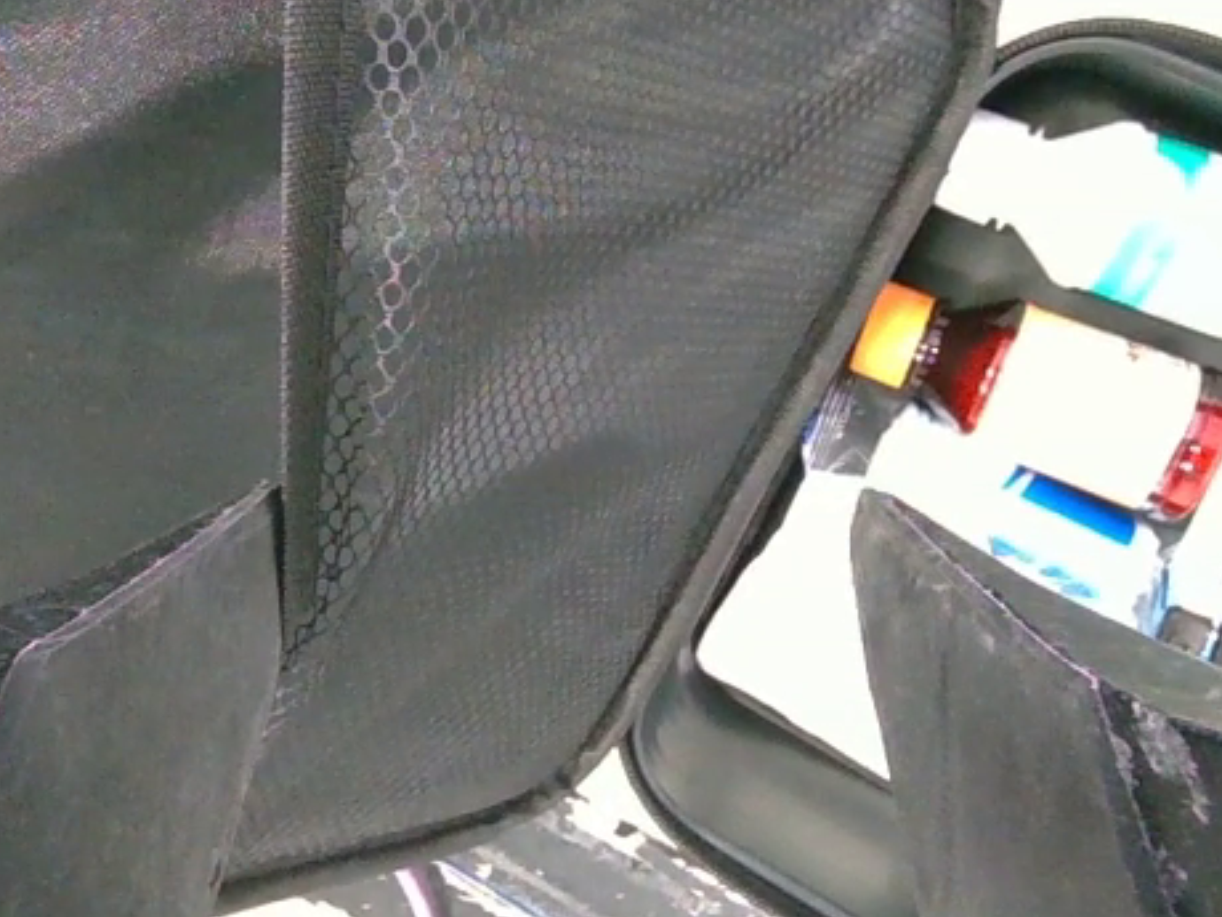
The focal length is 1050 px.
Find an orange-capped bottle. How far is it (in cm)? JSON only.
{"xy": [1082, 405], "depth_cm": 29.1}
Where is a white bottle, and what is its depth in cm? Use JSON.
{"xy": [1218, 245], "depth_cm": 26.2}
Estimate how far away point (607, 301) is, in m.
0.20
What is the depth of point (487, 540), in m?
0.21
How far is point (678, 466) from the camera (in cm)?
24.2
